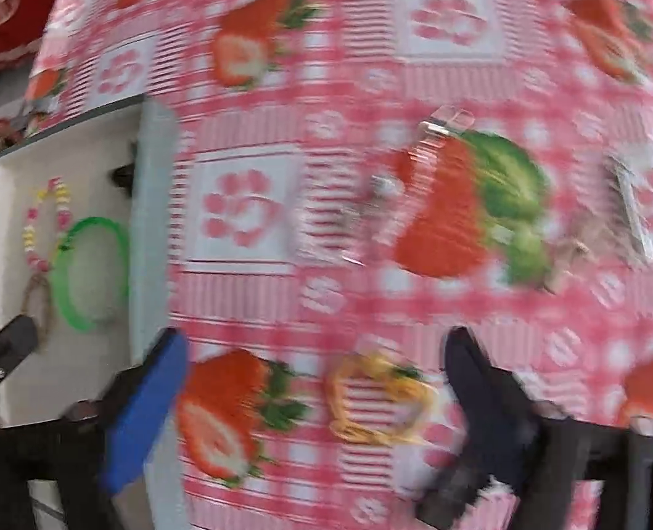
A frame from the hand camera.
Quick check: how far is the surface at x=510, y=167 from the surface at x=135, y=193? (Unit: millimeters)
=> 201 millimeters
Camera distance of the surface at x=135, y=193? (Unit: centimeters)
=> 18 centimeters
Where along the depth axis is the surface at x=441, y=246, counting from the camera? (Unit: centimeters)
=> 18 centimeters
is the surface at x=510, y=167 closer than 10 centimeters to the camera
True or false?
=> false
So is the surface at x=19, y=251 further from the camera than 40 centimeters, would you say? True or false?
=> false
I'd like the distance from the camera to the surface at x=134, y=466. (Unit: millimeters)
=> 71 millimeters
